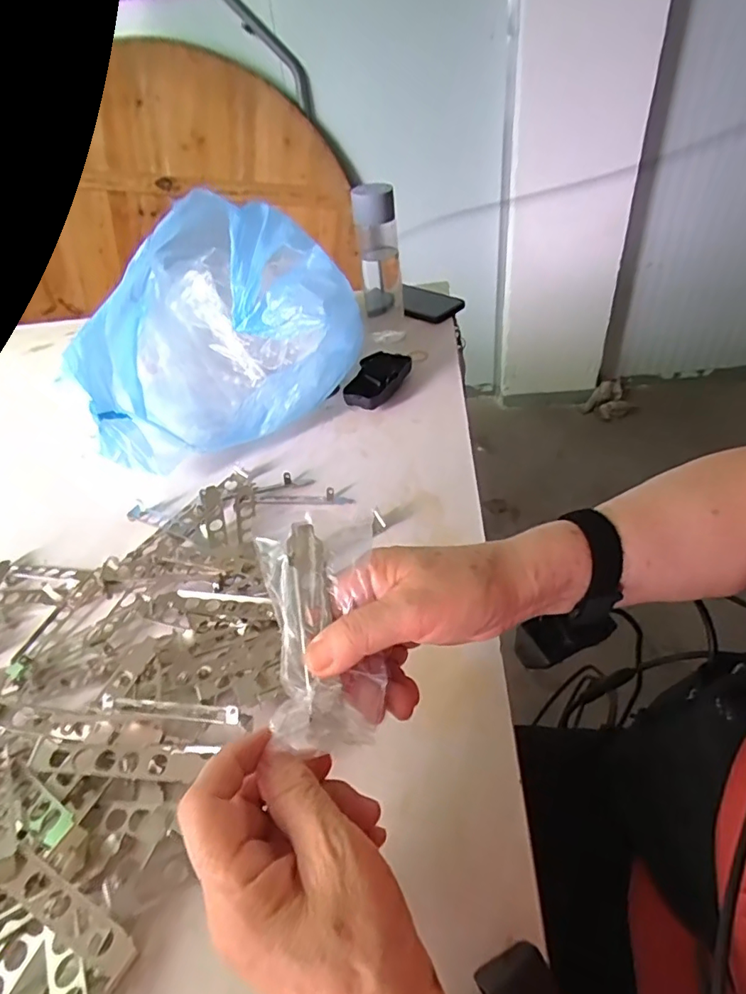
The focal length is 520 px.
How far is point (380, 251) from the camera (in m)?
0.715
